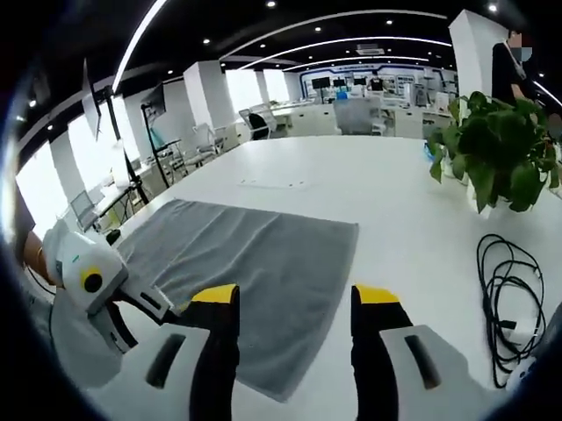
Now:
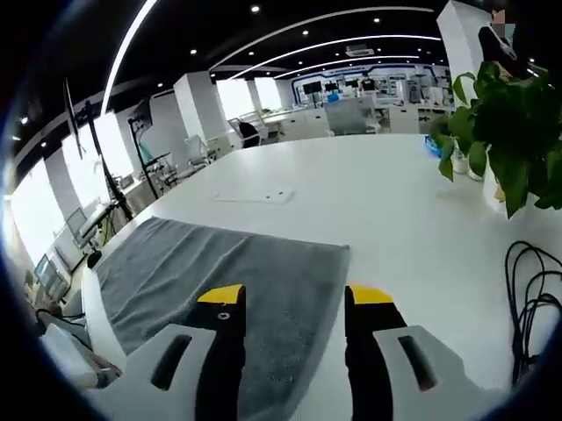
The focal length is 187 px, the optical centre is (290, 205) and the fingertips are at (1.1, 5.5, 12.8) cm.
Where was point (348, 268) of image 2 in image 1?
[358, 241]
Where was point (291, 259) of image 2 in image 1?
[315, 232]
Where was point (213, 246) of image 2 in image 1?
[248, 221]
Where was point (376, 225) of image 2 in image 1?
[378, 212]
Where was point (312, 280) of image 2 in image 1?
[332, 248]
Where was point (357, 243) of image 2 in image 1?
[364, 224]
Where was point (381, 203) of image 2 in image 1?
[383, 196]
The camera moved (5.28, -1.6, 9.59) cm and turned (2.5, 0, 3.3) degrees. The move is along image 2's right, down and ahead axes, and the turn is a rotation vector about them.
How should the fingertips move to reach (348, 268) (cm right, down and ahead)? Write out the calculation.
In image 1: (358, 241)
Lens distortion: too large to triangulate
Estimated depth ~ 23.0 cm
Right of the camera ~ 7.8 cm
Down from the camera ~ 8.4 cm
From the fingertips = (right, down, depth) - fingertips = (7.8, 8.4, 23.0) - (1.1, 5.5, 12.8) = (6.7, 2.9, 10.2) cm
Would closing now pinch that exact spot? no
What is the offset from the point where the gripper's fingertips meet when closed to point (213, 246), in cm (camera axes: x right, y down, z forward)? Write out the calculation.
In image 1: (248, 221)
Lens distortion: too large to triangulate
Estimated depth ~ 33.4 cm
Right of the camera ~ -14.9 cm
Down from the camera ~ 8.1 cm
From the fingertips = (right, down, depth) - fingertips = (-14.9, 8.1, 33.4) - (1.1, 5.5, 12.8) = (-16.0, 2.6, 20.6) cm
Would closing now pinch that exact spot? no
